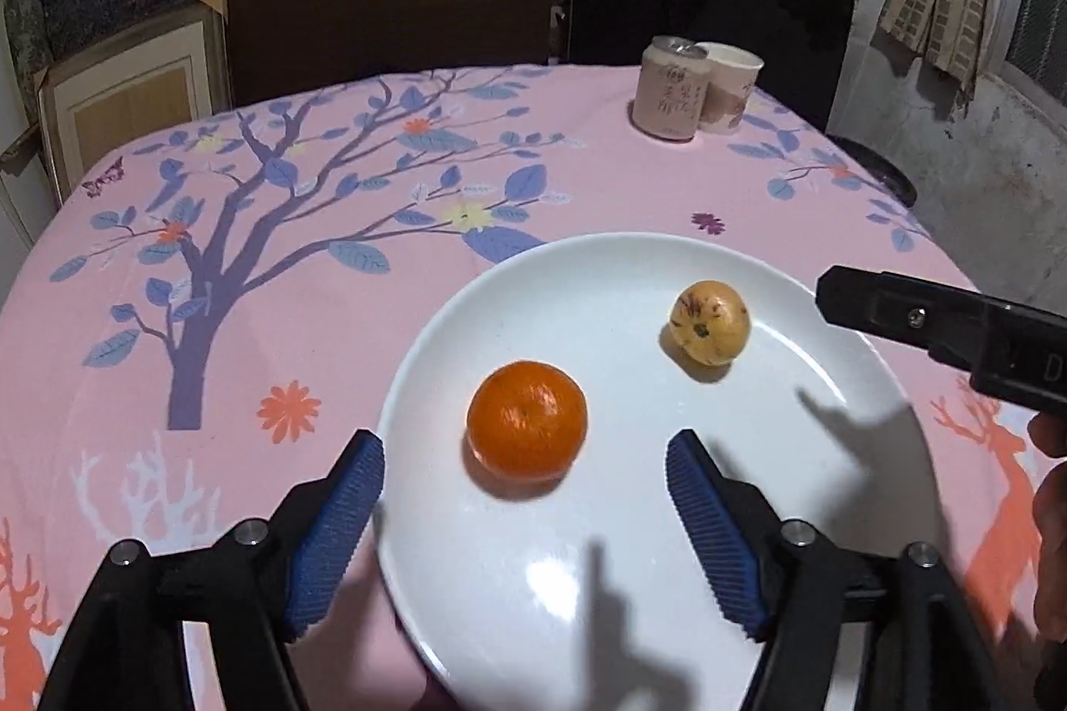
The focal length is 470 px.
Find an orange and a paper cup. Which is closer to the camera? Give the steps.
Orange: at (528, 410), depth ~ 16.6 cm
Paper cup: at (733, 69), depth ~ 37.6 cm
Depths: 16.6 < 37.6
Closer to the camera: orange
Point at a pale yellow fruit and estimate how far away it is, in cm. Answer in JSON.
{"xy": [708, 323], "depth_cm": 21.1}
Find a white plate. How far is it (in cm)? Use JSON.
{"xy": [567, 612], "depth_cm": 15.1}
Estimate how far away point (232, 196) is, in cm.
31.5
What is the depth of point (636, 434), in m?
0.205
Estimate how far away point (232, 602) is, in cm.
5.3
